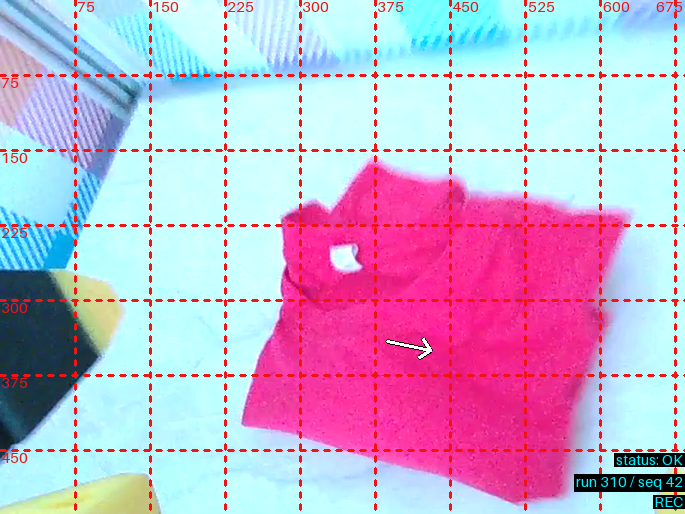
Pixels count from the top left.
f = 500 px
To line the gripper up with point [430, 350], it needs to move 16 mm to the right.
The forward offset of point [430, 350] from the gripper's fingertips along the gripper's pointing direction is 185 mm.
